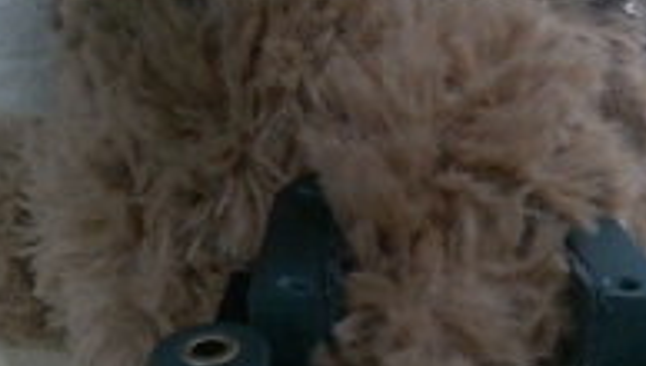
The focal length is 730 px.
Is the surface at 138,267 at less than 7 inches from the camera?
Yes.
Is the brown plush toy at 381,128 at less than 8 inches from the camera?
Yes.
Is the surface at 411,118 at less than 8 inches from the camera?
Yes.
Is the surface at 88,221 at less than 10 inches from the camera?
Yes.
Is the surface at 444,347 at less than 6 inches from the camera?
Yes.
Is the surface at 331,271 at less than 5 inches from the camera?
Yes.
